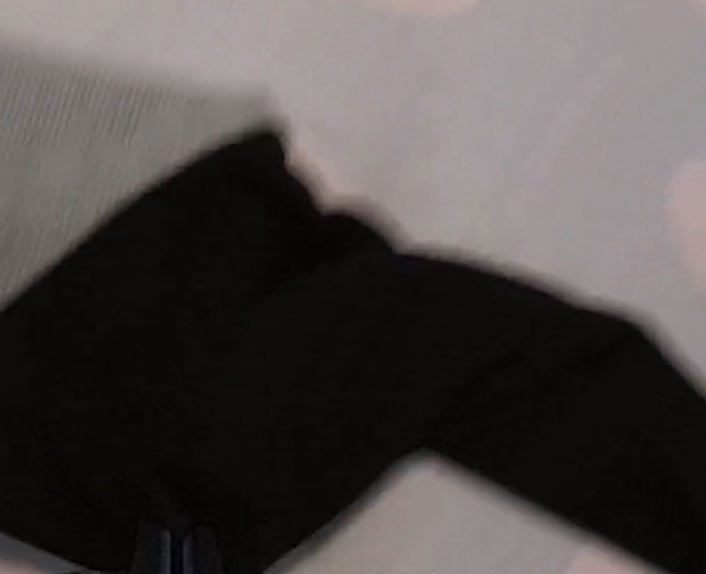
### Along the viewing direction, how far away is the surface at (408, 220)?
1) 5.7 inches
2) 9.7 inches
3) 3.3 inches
2)

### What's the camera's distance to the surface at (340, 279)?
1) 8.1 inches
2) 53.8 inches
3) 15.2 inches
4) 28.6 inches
1)

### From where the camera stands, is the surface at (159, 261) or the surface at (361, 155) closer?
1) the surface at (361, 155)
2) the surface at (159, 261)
2)

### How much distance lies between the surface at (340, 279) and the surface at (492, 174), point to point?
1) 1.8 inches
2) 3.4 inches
2)

